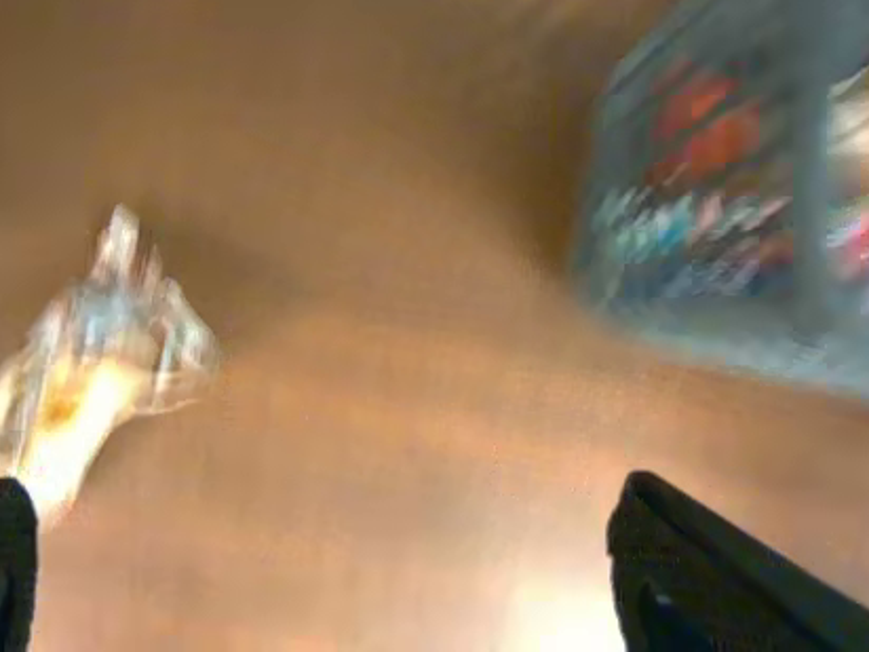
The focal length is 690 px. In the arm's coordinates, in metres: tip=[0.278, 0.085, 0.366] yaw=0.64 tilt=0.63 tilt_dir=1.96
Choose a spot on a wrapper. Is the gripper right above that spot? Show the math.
Wrapper: pixel (112, 366)
Where the gripper would land: (253, 409)
Offset right in the image ≈ -0.082 m
Offset up in the image ≈ 0.026 m
Image right, in the arm's axes = (cos(yaw), sin(yaw)) = (cos(0.64), sin(0.64)) = (0.802, 0.597)
Image up, in the arm's axes = (-sin(yaw), cos(yaw)) = (-0.597, 0.802)
Move = offset right × image right + offset up × image up = -0.082 × (0.802, 0.597) + 0.026 × (-0.597, 0.802) = (-0.081, -0.028) m
New position = tip + move = (0.278, 0.085) + (-0.081, -0.028) = (0.197, 0.057) m
Length of the move = √((-0.081)² + (-0.028)²) = 0.086 m
Lined up (within 0.02 m)? 0.086 ≥ 0.02, so no
